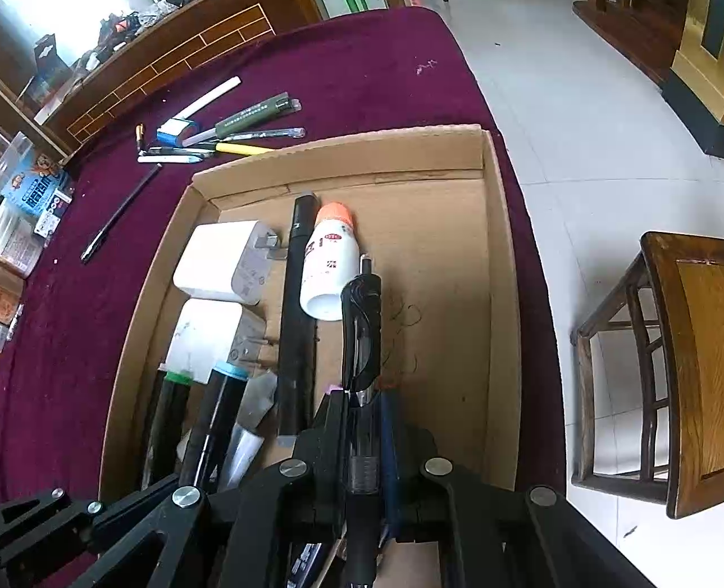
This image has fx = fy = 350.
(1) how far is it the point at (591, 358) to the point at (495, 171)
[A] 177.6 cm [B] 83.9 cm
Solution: B
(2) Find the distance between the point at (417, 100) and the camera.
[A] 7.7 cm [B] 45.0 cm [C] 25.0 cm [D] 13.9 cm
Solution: C
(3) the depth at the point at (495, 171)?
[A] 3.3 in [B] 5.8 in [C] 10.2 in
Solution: B
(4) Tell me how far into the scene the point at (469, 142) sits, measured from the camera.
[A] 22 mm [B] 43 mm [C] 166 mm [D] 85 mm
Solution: C
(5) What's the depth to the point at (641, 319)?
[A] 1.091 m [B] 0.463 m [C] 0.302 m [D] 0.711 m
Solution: B
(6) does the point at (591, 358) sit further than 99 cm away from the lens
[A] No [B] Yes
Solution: A
